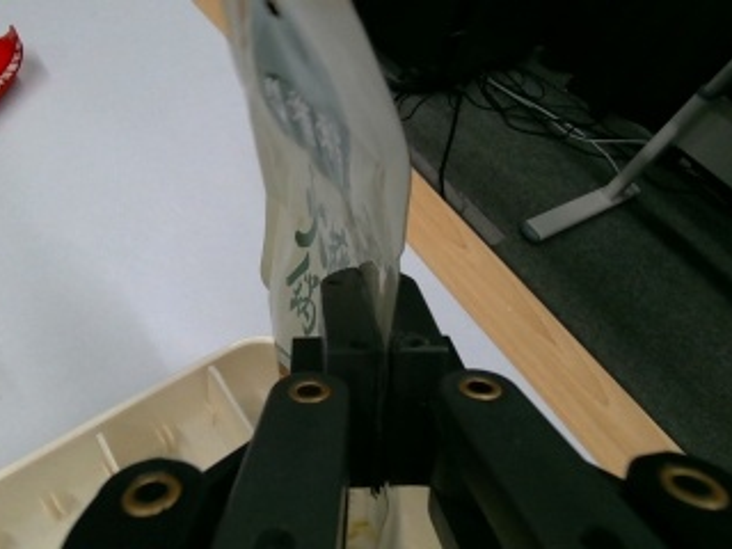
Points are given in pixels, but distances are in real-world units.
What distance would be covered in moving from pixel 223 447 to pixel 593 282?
1361mm

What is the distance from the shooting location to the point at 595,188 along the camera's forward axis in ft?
5.444

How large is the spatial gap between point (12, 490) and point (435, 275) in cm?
27.2

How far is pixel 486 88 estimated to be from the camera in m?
1.832

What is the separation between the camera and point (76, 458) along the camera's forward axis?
0.183 metres

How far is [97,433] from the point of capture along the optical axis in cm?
18.1

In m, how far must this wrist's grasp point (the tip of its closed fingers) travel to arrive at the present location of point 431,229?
0.282

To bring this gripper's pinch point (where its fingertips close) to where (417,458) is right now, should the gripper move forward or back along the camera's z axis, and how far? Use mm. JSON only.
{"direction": "back", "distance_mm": 32}

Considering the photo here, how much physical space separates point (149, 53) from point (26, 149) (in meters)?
0.138

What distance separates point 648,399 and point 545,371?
107.6cm

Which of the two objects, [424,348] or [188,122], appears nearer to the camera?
[424,348]

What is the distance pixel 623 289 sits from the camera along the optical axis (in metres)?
1.426

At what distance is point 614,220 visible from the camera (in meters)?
1.583

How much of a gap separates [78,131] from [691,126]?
150.2 cm

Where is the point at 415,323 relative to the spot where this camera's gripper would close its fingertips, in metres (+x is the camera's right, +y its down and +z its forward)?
(0.010, 0.002, -0.024)

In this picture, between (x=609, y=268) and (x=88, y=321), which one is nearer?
(x=88, y=321)

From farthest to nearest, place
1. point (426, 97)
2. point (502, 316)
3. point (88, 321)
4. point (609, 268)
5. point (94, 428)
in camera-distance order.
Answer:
point (426, 97)
point (609, 268)
point (502, 316)
point (88, 321)
point (94, 428)

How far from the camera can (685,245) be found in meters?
1.610

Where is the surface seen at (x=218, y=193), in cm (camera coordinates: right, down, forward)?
(-10.0, -5.5, 32.7)

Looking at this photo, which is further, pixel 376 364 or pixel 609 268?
pixel 609 268

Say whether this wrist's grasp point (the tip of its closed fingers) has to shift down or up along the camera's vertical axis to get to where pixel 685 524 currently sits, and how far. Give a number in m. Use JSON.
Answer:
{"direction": "down", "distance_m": 0.018}

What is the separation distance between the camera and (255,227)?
31.9 cm

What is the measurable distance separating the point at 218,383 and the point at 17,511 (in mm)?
89

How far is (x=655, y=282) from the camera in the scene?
4.841 ft

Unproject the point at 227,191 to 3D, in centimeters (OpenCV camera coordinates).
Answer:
(-9.4, -5.7, 33.0)

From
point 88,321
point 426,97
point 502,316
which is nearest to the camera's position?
point 88,321

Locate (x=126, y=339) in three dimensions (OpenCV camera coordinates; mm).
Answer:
(-127, 35, 253)
